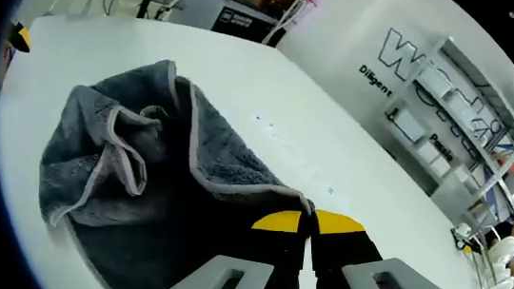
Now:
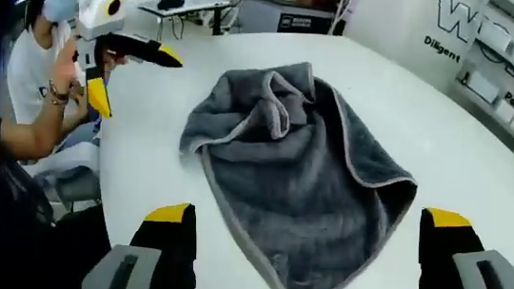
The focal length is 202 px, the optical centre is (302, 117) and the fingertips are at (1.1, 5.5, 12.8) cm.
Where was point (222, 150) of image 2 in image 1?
[82, 215]
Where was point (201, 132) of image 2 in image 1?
[55, 195]
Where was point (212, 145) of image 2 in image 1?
[71, 212]
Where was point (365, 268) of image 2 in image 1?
out of view
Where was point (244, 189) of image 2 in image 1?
[113, 264]
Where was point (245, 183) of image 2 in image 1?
[114, 256]
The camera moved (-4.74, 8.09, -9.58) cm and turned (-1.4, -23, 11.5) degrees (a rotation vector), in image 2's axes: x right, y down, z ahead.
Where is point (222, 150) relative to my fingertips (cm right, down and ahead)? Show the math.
In image 1: (82, 215)
Lens distortion: too large to triangulate
Depth by eye ≈ 24.9 cm
Right of the camera ≈ -10.6 cm
Down from the camera ≈ 4.4 cm
From the fingertips = (right, down, depth) - fingertips = (-10.6, 4.4, 24.9) - (1.1, 5.5, 12.8) = (-11.7, -1.1, 12.1) cm
Between the fingers? no
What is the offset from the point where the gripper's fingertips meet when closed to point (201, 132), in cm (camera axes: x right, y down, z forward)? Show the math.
In image 1: (55, 195)
Lens distortion: too large to triangulate
Depth by eye ≈ 23.5 cm
Right of the camera ≈ -13.0 cm
Down from the camera ≈ 2.0 cm
From the fingertips = (right, down, depth) - fingertips = (-13.0, 2.0, 23.5) - (1.1, 5.5, 12.8) = (-14.1, -3.5, 10.7) cm
Between the fingers? no
